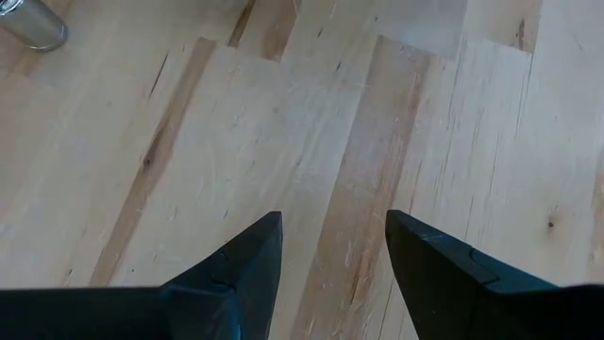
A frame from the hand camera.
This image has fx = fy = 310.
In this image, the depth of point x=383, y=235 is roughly 14.3 cm.
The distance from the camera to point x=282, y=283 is 13.5 cm.
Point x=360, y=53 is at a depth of 15.9 cm.
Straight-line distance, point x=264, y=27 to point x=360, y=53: 5.1 cm.
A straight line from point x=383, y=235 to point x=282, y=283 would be 5.1 cm long.
